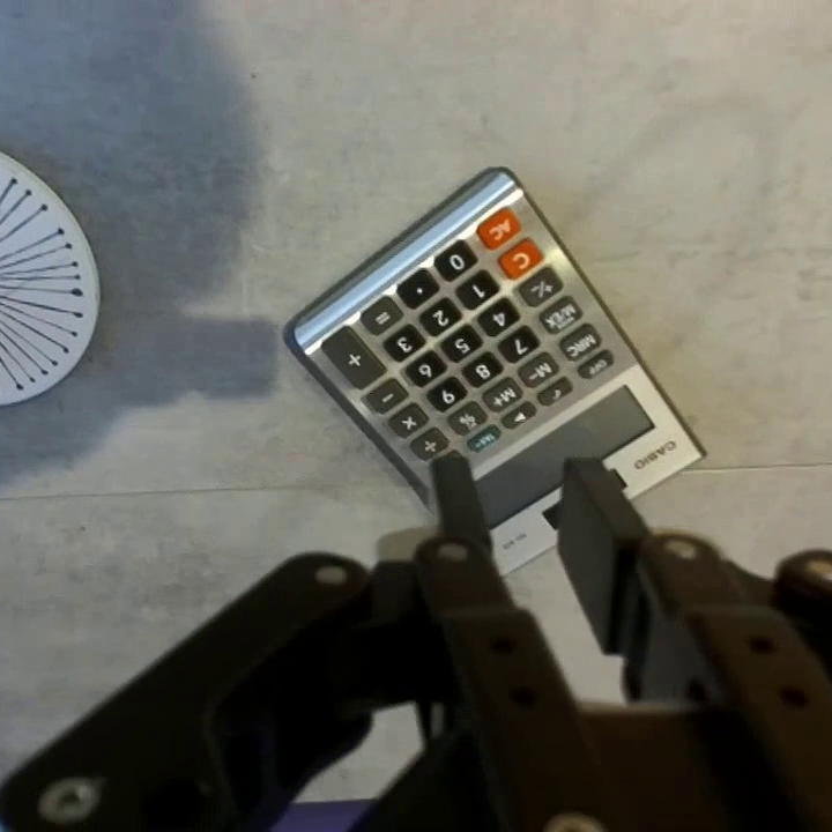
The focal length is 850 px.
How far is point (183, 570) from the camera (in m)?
0.395
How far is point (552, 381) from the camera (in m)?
0.333
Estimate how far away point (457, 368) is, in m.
0.329
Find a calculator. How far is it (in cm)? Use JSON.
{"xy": [466, 348], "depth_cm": 32.3}
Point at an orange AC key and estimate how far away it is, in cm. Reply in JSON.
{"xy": [522, 258], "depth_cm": 30.7}
